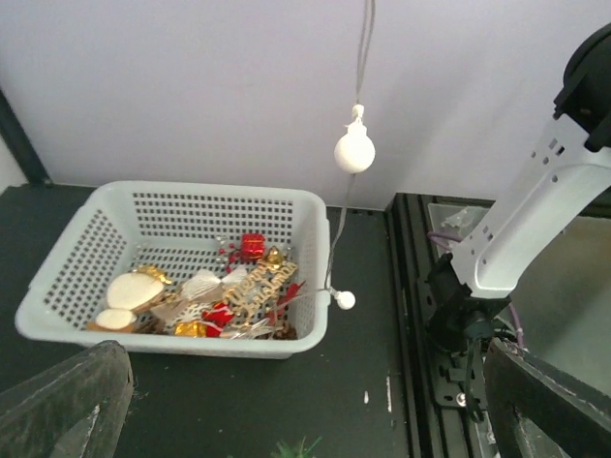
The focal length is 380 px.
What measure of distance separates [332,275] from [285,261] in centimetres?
8.0

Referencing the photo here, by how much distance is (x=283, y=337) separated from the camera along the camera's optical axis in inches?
19.35

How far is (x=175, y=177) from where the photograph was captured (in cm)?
75.4

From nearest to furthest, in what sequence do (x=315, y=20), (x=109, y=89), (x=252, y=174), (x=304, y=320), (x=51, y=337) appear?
1. (x=51, y=337)
2. (x=304, y=320)
3. (x=315, y=20)
4. (x=109, y=89)
5. (x=252, y=174)

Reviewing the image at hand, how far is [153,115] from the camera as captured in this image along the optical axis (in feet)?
2.17

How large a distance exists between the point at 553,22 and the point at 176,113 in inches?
23.21

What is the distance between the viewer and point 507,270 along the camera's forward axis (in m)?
0.39

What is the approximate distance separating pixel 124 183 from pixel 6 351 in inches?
10.65

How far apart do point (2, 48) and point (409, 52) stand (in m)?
0.63

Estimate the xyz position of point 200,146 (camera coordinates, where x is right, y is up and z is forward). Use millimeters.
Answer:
(-193, 152, 700)

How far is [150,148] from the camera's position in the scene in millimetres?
709

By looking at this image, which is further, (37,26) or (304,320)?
(37,26)

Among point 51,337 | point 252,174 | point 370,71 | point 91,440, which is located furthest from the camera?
point 252,174

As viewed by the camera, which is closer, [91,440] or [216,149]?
[91,440]

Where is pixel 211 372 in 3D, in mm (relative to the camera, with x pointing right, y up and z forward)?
(-122, -186, 488)

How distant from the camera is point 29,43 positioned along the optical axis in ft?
1.93

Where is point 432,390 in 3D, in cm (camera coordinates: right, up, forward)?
(16.1, -20.6, 47.7)

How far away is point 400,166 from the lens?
2.319 ft

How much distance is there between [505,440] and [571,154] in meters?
0.29

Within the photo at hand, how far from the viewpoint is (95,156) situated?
0.73 meters

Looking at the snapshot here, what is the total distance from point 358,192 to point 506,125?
11.14 inches

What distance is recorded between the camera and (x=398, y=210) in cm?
72.4

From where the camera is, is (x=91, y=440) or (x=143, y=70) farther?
(x=143, y=70)
